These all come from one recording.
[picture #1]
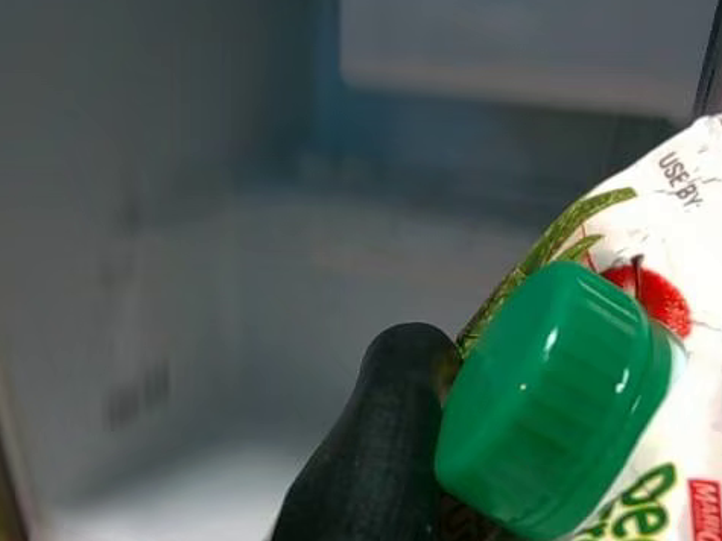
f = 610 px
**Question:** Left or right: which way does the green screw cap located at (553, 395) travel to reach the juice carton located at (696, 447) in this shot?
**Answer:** right

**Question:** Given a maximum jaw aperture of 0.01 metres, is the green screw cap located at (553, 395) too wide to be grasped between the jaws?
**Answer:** yes

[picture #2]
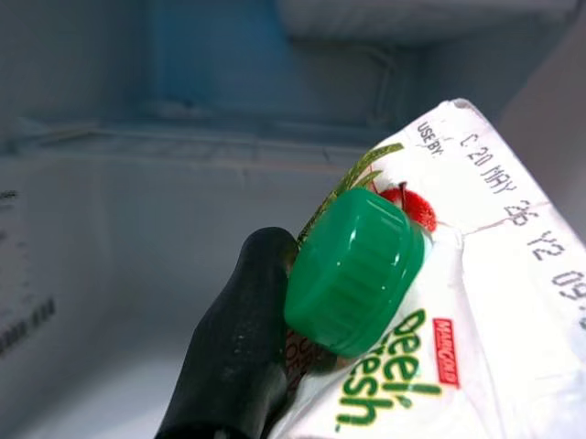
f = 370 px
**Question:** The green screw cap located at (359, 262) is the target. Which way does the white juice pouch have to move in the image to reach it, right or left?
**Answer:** left

